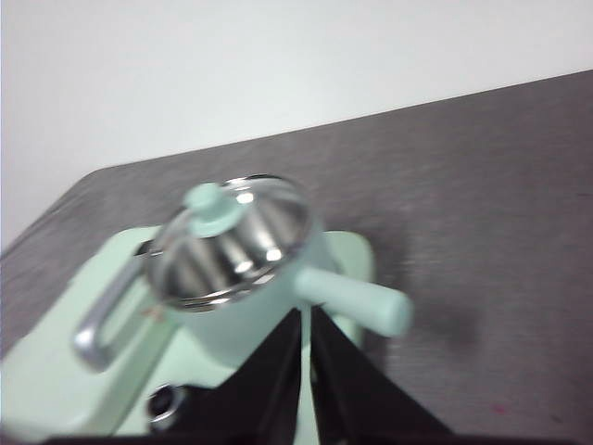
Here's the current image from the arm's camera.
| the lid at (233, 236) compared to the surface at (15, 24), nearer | the lid at (233, 236) |
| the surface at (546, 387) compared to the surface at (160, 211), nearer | the surface at (546, 387) |
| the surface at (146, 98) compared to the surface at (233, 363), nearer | the surface at (233, 363) |
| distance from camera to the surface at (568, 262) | 0.385 m |
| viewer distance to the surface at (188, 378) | 0.367 m |
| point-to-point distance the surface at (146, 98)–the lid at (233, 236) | 0.660 m |
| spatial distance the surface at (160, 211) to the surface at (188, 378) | 0.442 m |
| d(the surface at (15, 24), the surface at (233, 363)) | 0.884 m |
